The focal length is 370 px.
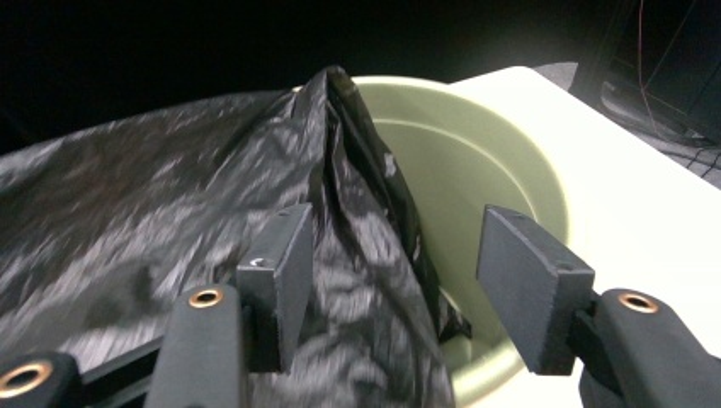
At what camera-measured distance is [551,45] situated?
1374 mm

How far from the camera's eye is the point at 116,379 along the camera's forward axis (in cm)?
6.1

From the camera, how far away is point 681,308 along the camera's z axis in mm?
323

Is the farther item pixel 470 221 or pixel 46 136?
pixel 46 136

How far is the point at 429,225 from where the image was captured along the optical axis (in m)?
0.309

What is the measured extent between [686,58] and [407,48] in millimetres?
946

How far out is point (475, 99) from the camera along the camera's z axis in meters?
0.230

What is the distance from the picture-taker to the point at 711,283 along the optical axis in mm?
336

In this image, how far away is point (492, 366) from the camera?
0.393 ft

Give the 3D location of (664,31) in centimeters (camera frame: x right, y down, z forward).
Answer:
(102.6, -58.2, 124.0)

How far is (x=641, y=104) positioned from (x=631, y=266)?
141.9 cm

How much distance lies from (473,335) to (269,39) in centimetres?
102.8

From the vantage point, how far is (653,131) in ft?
4.727

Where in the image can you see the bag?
[170, 204]

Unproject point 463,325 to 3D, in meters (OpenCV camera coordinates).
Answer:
(0.090, 0.106, 0.321)

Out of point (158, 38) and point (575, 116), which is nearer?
point (575, 116)

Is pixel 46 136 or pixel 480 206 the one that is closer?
pixel 480 206

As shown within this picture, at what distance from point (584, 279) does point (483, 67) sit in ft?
4.725
